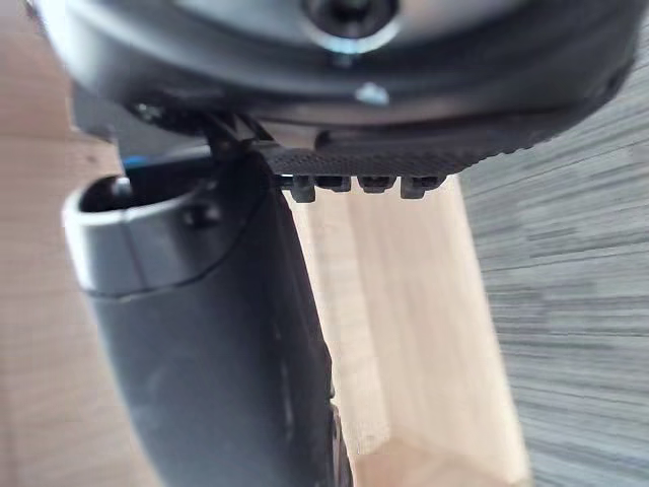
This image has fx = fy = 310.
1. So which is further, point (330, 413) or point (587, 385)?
point (587, 385)
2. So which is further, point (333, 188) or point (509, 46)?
point (333, 188)
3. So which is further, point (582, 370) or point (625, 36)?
point (582, 370)
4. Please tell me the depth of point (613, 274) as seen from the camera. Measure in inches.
20.9
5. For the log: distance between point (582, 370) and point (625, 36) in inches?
28.1
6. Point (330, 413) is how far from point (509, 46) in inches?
3.2
